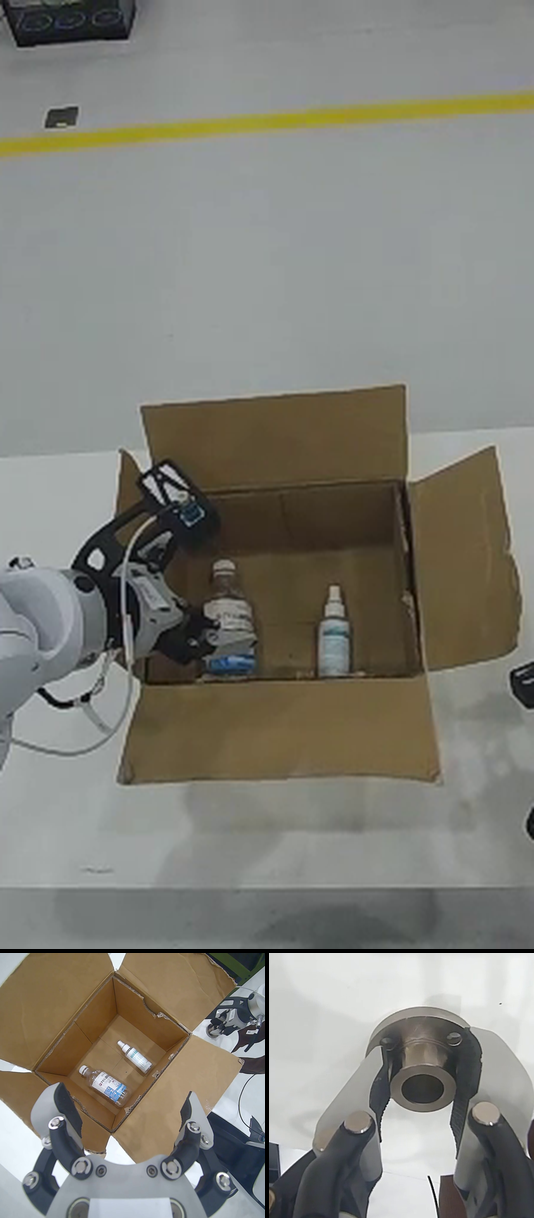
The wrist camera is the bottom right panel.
Q1. depth check: the bushing at (421, 1090) beyond the point at (325, 1085)? (yes/no)
A1. No

Q2. Estimate the distance between the camera and the point at (415, 1061). [centimetres]
A2. 11.9 centimeters

Q3. How far back from the lens is the point at (375, 1075) (centimetres)?
A3. 11.1 centimeters

Q4. Roughly how far is the bushing at (421, 1090) from the point at (375, 1075) in the actual scene (centimetres)?
A4. 2.9 centimeters

Q5. What distance separates the point at (303, 1003) from the camera (centimetres)?
A5. 12.7 centimeters

